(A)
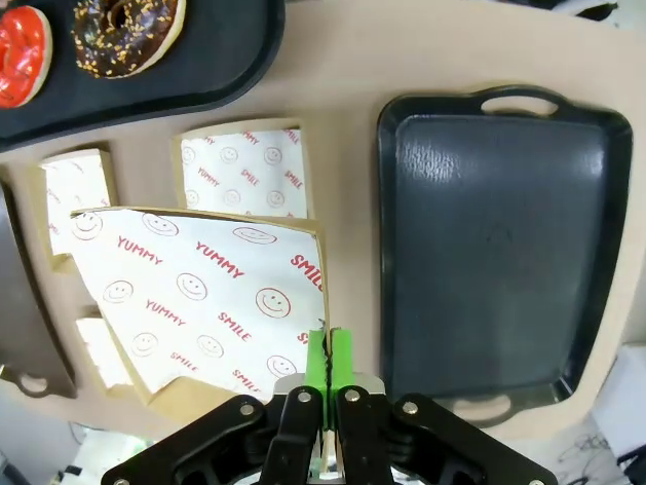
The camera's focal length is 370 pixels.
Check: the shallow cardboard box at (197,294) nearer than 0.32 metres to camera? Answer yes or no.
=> Yes.
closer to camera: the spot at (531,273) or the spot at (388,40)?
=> The spot at (388,40).
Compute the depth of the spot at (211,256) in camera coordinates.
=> ~0.150 metres.
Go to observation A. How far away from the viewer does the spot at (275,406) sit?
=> ~0.106 metres.
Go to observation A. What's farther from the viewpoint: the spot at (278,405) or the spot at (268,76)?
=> The spot at (268,76).
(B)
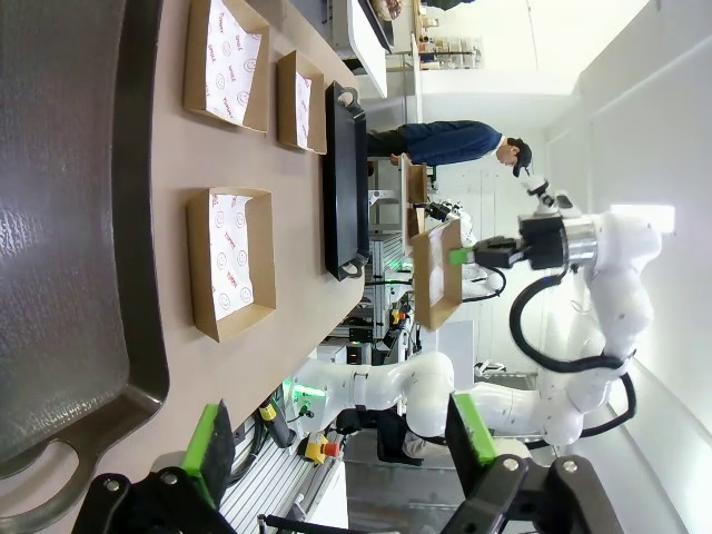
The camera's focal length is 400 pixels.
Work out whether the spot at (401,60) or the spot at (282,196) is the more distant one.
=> The spot at (401,60).
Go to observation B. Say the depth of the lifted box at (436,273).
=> ~0.555 metres.
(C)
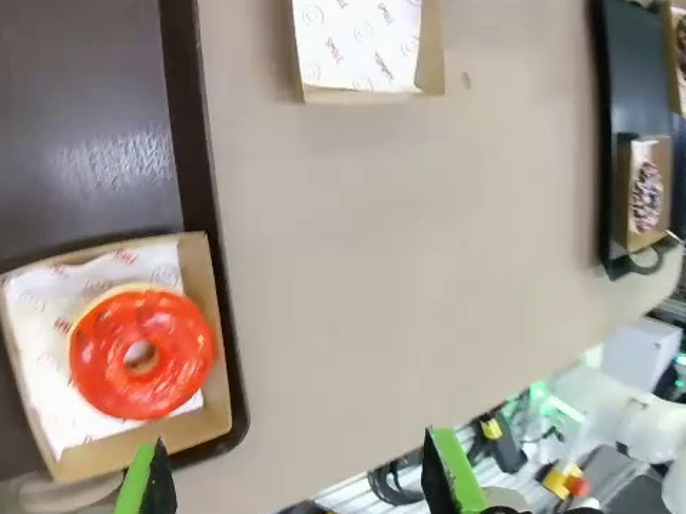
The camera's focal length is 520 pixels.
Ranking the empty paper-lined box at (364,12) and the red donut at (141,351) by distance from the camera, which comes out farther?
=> The empty paper-lined box.
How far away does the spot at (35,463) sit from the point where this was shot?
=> ~0.301 metres.
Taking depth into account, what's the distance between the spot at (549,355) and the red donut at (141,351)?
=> ~0.505 metres.
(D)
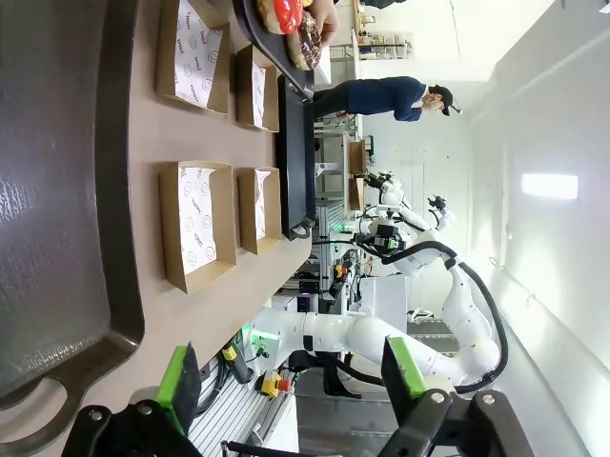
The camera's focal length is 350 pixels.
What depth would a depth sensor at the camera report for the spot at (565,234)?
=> ~2.193 metres.
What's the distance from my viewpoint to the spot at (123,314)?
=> ~0.281 metres.
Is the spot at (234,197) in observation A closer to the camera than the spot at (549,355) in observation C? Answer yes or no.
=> Yes.
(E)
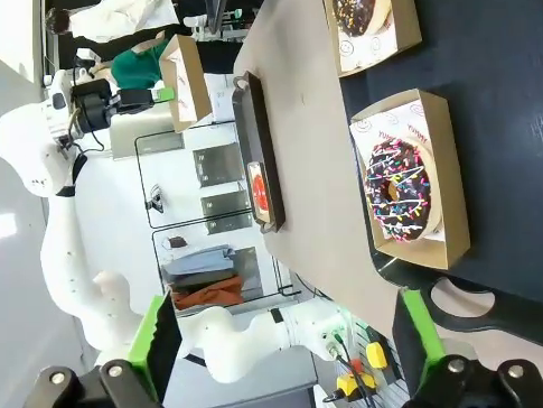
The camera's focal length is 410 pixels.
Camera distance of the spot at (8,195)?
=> ~3.014 metres.
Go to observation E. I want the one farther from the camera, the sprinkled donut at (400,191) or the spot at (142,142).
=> The spot at (142,142).
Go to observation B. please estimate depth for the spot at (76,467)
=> ~0.196 metres.
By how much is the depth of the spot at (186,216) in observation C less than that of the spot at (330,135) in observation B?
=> 0.419 metres.
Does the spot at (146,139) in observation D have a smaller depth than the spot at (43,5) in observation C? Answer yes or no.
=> No.
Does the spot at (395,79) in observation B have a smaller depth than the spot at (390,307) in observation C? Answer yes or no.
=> No.
